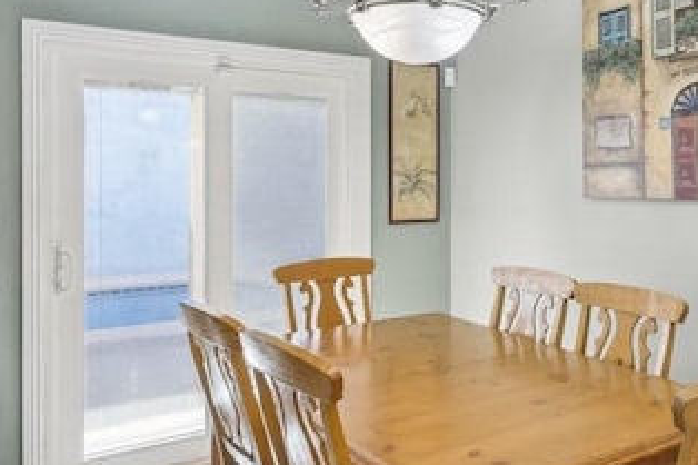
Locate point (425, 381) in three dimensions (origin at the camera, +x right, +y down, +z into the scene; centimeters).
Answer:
(25, 45, 208)

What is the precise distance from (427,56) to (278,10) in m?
1.91

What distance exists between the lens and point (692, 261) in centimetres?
256

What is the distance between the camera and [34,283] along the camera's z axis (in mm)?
3152

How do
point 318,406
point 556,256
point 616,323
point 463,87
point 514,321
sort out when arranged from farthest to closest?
1. point 463,87
2. point 556,256
3. point 514,321
4. point 616,323
5. point 318,406

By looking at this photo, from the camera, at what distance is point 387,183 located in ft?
13.0

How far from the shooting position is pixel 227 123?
3.48 m

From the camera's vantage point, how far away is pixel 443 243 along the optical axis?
417 cm

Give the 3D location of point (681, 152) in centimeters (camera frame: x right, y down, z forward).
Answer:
(136, -33, 252)

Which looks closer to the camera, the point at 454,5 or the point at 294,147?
the point at 454,5

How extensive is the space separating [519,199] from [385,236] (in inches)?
33.4

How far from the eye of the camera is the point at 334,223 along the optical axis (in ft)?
12.7

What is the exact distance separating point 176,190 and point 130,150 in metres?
0.28

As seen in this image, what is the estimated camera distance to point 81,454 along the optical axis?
3.32 m

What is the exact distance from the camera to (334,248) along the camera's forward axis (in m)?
3.87

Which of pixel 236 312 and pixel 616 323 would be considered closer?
pixel 616 323

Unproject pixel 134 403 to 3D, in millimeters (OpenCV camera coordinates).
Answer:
(-985, 799, 3460)

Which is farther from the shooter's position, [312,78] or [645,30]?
[312,78]

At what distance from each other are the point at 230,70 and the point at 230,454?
6.36ft

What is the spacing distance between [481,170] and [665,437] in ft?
8.17

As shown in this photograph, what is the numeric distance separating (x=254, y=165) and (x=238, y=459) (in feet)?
5.76

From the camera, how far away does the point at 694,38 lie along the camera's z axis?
2400 mm

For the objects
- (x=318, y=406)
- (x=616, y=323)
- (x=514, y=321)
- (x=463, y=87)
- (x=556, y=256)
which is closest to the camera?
(x=318, y=406)
